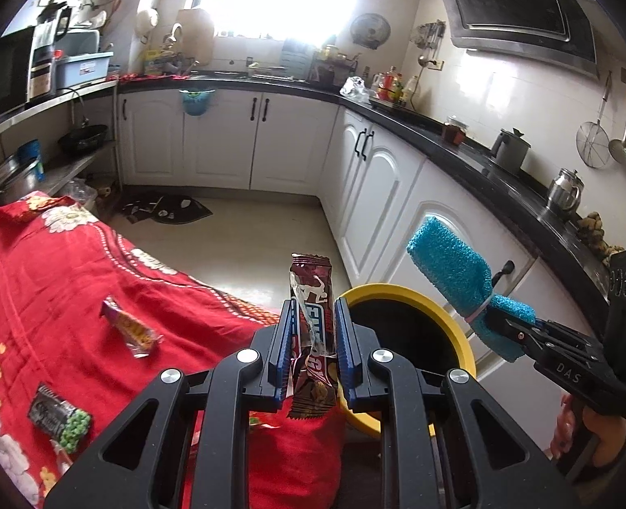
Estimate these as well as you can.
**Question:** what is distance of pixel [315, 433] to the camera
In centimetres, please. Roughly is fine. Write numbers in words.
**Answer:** Eighteen centimetres.

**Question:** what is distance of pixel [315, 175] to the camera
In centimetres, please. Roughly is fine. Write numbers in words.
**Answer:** One hundred forty-five centimetres.

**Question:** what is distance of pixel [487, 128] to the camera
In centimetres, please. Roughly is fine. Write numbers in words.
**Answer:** Eighty-six centimetres.

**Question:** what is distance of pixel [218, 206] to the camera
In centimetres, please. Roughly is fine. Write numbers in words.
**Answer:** One hundred forty-one centimetres.

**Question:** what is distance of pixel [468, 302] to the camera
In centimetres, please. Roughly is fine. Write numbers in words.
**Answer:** Seventeen centimetres.

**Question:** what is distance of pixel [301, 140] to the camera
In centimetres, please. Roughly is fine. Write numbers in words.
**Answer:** One hundred twenty-nine centimetres.

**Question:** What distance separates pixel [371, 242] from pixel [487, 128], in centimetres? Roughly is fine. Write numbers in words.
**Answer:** Eighty-two centimetres.

